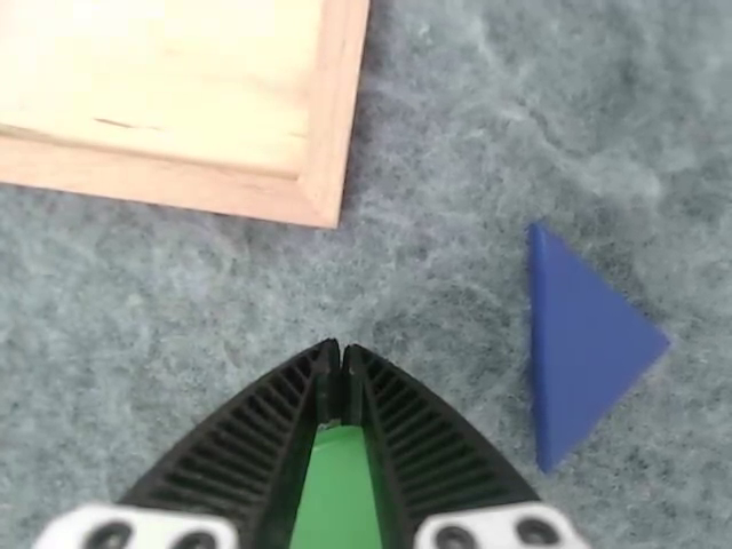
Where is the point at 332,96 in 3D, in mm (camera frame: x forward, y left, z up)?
(118, 10, 41)

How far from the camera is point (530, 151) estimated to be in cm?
13.3

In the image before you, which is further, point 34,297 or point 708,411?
point 708,411

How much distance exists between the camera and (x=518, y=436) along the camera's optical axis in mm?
148

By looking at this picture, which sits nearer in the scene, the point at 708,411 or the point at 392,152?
the point at 392,152

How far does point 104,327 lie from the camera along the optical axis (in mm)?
131

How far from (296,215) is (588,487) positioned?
117 mm

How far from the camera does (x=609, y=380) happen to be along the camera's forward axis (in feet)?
0.446

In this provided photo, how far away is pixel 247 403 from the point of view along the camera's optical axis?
0.103 m

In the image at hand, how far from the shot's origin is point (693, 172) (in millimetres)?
139

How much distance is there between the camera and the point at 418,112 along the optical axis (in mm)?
129

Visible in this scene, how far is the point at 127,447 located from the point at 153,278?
0.154ft

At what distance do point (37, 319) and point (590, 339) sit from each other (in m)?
0.140

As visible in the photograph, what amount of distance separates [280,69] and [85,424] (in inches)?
4.09

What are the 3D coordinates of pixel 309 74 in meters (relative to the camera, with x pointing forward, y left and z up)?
(0.122, 0.016, 0.047)

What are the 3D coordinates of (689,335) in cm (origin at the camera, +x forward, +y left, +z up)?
(14.8, -8.9, -1.7)

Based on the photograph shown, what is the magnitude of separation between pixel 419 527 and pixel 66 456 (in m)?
0.108

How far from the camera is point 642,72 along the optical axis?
13.2 centimetres

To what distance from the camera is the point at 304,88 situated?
0.123m

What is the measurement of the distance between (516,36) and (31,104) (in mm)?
115
